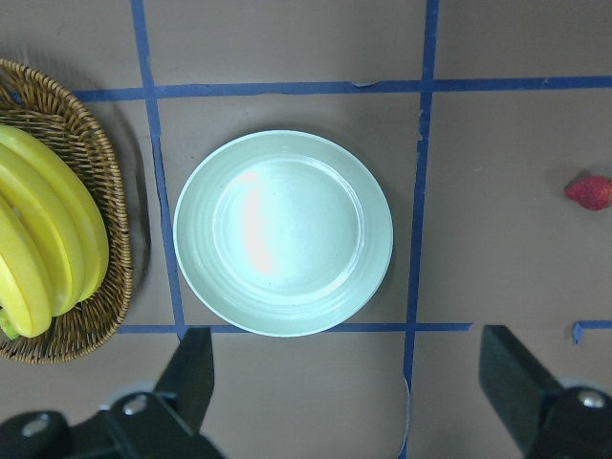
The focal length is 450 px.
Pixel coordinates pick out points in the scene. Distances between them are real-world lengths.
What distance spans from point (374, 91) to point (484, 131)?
103mm

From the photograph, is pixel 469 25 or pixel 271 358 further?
pixel 271 358

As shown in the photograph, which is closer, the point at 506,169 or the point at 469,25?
the point at 469,25

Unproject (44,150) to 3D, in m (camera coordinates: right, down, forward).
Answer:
(-0.224, -0.064, 0.371)

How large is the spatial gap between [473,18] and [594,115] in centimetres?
13.6

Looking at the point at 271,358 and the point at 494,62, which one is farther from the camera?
the point at 271,358

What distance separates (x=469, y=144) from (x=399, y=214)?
0.087m

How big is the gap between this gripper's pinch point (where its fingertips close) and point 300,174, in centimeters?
25.5

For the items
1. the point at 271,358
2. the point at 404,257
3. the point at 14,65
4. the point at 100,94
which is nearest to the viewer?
the point at 14,65

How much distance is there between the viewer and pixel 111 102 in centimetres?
38.8

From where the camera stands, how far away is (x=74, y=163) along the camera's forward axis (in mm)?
400

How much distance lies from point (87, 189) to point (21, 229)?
78mm

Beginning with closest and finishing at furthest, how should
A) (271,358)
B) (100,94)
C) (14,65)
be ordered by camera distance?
1. (14,65)
2. (100,94)
3. (271,358)

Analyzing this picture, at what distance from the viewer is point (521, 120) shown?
0.388m

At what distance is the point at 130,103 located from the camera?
388 millimetres

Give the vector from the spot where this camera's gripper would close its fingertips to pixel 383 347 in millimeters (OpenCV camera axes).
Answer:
(62, 87, 309)

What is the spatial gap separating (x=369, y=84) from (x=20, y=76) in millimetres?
283

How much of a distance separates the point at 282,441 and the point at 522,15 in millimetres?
488

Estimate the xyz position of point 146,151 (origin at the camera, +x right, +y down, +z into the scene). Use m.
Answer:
(-0.150, -0.069, 0.402)

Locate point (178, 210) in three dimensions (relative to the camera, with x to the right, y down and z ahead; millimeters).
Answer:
(-118, -15, 391)

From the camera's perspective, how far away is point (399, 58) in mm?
372

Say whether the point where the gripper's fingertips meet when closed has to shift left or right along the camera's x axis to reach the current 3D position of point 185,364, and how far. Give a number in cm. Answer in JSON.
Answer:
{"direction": "left", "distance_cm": 4.5}

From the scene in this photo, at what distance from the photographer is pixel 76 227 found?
371 millimetres

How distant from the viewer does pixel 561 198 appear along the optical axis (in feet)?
1.348

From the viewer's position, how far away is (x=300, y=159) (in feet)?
1.279

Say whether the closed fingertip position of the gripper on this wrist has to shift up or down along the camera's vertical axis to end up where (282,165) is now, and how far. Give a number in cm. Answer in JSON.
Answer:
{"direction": "up", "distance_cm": 9.3}

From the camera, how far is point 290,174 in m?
0.398
